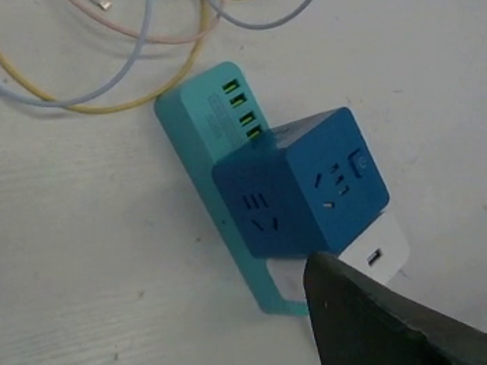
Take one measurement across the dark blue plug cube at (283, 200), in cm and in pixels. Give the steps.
Physical size ≈ 7.8 cm
Opposite edges: (236, 223), (371, 160)
Apparent size = √((371 - 236)² + (223 - 160)²) = 149 px
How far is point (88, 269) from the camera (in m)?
0.295
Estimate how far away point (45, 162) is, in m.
0.292
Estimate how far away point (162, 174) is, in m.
0.326
